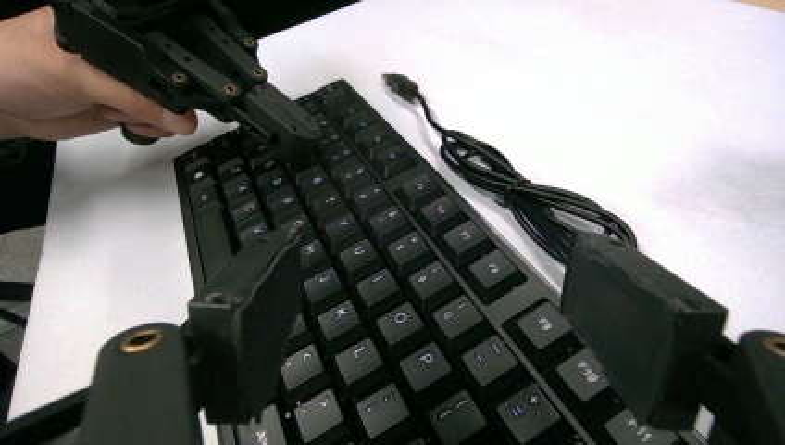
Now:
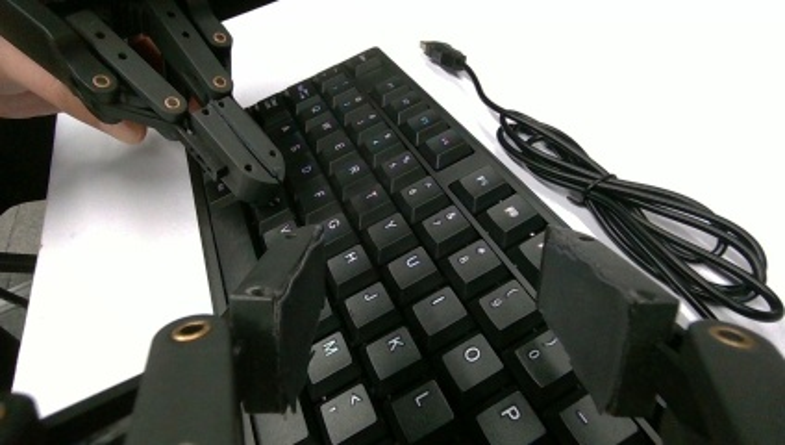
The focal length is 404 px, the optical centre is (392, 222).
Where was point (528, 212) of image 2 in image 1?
[454, 209]
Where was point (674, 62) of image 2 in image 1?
[590, 89]
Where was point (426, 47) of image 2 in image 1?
[386, 78]
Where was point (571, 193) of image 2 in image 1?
[497, 197]
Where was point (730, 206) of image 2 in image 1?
[620, 203]
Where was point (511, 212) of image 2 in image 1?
[440, 210]
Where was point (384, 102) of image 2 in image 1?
[345, 125]
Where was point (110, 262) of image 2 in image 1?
[105, 265]
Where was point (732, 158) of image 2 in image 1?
[626, 166]
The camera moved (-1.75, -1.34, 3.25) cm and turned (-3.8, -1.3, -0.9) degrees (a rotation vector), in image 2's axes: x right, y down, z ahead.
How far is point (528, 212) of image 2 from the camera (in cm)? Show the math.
Same point in image 1: (454, 209)
Lens distortion: small
With the camera's turn undone = (454, 209) rotated by (3.8, 1.3, 0.9) degrees = (464, 183)
Parallax in x = 464 - 528 = -64 px
Pixels from centre = 464 - 392 = 72 px
Depth = (focal length * move right - pixels from centre * move ahead) / parallax = (404 * (-1.75) - 72 * 3.25) / (-64) = (-707 - 234) / (-64) = -941 / (-64) = 14.7 cm
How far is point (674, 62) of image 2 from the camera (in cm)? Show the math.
Same point in image 1: (590, 89)
Lens distortion: small
With the camera's turn undone = (590, 89) rotated by (3.8, 1.3, 0.9) degrees = (609, 60)
Parallax in x = 609 - 674 = -65 px
Pixels from centre = 609 - 392 = 217 px
Depth = (focal length * move right - pixels from centre * move ahead) / parallax = (404 * (-1.75) - 217 * 3.25) / (-65) = (-707 - 705.25) / (-65) = -1412.25 / (-65) = 21.7 cm
